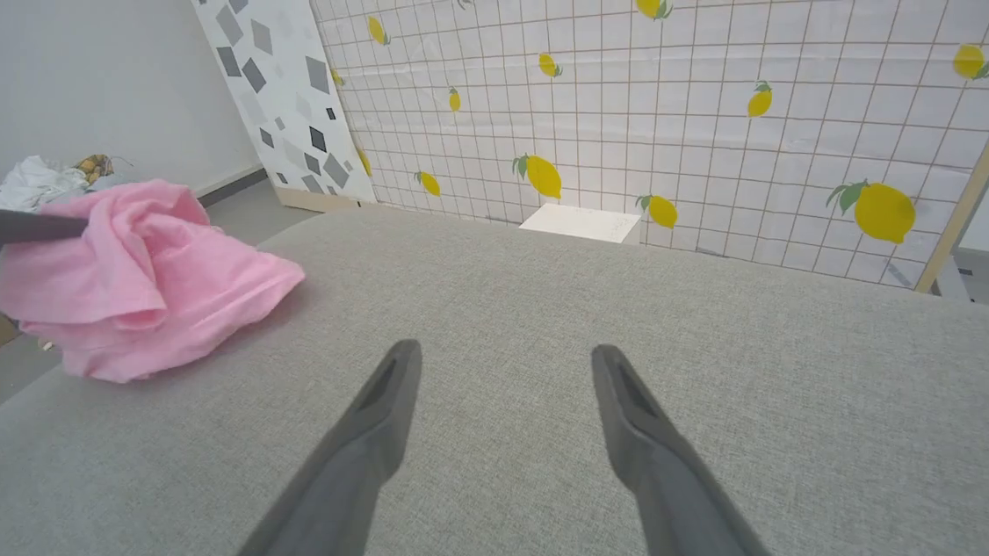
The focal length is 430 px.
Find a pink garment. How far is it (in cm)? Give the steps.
Position in the image: (137, 292)
Endpoints: (60, 204), (214, 348)
Apparent size = √((214 - 60)² + (348 - 204)²) = 211 px
Physical size ≈ 12.9 cm
Distance = focal length × physical size / apparent size = 430 × 12.9 / 211 = 26.3 cm
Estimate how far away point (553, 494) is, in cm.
18.7
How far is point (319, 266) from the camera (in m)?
0.40
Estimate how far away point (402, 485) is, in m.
0.20
